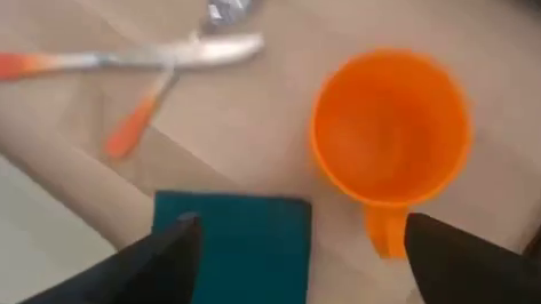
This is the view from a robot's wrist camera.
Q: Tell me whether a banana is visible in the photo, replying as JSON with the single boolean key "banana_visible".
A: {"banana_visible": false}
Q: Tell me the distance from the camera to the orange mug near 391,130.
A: 0.287m
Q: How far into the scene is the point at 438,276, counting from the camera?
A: 0.079m
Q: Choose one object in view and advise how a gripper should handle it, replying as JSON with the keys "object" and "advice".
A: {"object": "orange mug", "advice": "Grip it gently by the handle or the rim and keep it upright while lifting."}
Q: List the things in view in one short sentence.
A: In view are an orange mug, a teal square item, a knife and other cutlery with orange handles, a pale flat item at the left, and dark gripper fingers, over a beige surface.
